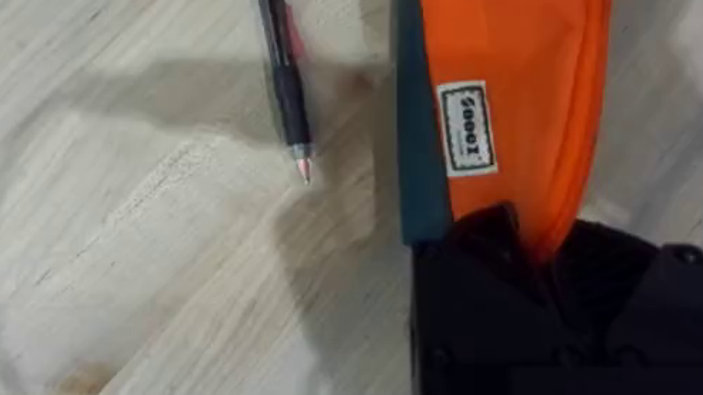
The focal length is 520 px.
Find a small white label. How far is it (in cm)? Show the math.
Position in the image: (460, 98)
Edges: (460, 83), (473, 175)
Apparent size = √((473 − 460)² + (175 − 83)²) = 93 px
Physical size ≈ 3.4 cm
Distance = focal length × physical size ÷ apparent size = 520 × 3.4 ÷ 93 = 19.0 cm
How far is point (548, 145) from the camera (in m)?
0.170
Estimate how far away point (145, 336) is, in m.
0.219
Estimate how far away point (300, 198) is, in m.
0.233
